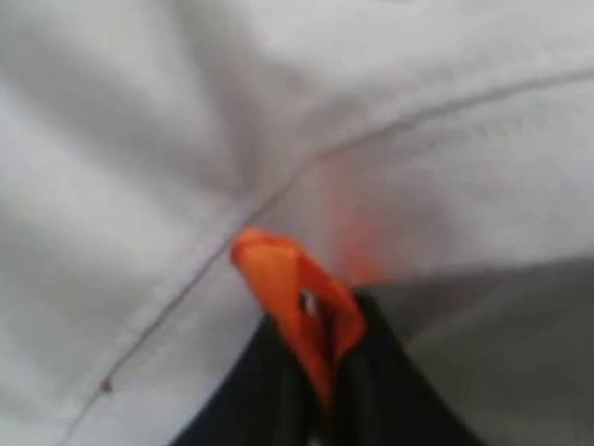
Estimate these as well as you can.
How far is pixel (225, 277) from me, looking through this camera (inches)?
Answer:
5.0 inches.
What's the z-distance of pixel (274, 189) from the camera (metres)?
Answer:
0.124 metres.
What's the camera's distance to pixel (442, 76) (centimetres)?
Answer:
11.4 centimetres.
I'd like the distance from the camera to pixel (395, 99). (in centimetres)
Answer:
11.5 centimetres.
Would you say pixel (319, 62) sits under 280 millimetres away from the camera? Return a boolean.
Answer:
True
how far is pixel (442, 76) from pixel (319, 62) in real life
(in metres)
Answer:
0.019 metres.
